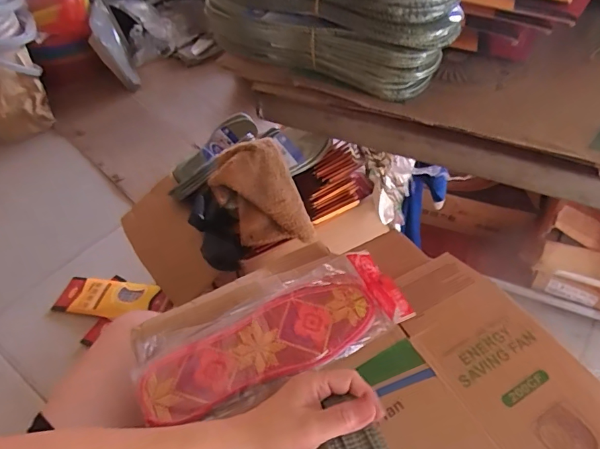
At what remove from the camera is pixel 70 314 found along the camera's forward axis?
1.053 meters

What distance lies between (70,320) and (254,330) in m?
0.779

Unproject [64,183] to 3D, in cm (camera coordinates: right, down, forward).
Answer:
(-75.4, -13.1, 140.6)

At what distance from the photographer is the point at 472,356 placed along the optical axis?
0.481m

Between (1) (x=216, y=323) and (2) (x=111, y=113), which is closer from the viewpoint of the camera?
(1) (x=216, y=323)

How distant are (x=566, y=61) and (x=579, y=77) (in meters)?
0.027

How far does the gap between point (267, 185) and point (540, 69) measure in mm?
486

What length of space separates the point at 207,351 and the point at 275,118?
0.242 meters

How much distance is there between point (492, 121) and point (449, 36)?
0.222ft

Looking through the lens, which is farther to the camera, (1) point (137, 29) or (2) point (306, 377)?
(1) point (137, 29)

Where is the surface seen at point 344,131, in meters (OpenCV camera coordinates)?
(0.038, -0.079, 0.370)

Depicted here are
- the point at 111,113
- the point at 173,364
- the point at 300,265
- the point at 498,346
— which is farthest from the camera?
the point at 111,113

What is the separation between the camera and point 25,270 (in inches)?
47.74

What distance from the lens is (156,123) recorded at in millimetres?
1698

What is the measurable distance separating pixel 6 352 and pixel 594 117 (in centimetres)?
118.2

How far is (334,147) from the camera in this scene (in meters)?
0.847

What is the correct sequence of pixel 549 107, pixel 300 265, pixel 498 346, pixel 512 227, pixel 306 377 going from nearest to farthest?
1. pixel 549 107
2. pixel 306 377
3. pixel 498 346
4. pixel 300 265
5. pixel 512 227

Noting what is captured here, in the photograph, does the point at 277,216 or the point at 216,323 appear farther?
the point at 277,216

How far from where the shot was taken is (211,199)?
0.807m

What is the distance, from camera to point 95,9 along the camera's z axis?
5.448ft

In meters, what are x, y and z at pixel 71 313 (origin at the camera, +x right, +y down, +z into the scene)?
(-0.551, 0.216, 1.054)

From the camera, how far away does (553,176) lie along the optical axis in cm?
31.9

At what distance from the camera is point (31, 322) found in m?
1.035
